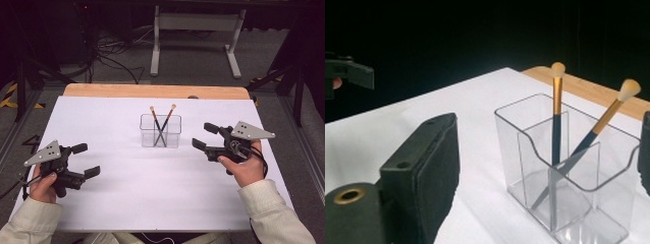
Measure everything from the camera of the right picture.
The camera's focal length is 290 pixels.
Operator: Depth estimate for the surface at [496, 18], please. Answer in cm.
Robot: 105.8
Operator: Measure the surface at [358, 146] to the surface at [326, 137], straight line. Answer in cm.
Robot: 7.5
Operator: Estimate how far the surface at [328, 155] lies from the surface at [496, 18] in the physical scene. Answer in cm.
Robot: 79.3
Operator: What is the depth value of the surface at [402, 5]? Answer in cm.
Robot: 85.7
